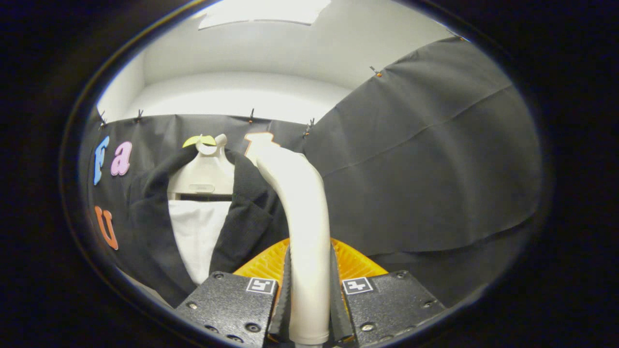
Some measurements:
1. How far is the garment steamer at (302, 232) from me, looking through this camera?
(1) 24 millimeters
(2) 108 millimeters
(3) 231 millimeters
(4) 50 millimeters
(2)
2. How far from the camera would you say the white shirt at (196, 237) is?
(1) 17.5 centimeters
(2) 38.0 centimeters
(1)
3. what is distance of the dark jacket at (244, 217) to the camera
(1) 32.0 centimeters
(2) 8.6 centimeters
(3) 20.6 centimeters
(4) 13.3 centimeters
(3)
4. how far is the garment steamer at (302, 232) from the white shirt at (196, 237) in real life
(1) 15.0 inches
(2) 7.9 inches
(2)
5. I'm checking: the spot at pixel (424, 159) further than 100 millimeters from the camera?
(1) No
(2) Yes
(2)
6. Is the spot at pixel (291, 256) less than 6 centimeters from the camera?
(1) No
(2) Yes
(1)
